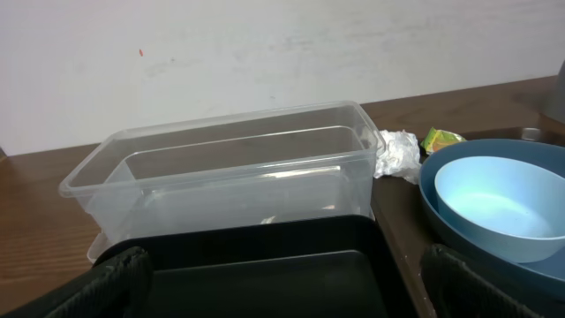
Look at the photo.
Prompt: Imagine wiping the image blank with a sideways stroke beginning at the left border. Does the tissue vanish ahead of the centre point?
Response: no

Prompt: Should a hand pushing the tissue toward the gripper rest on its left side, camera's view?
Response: no

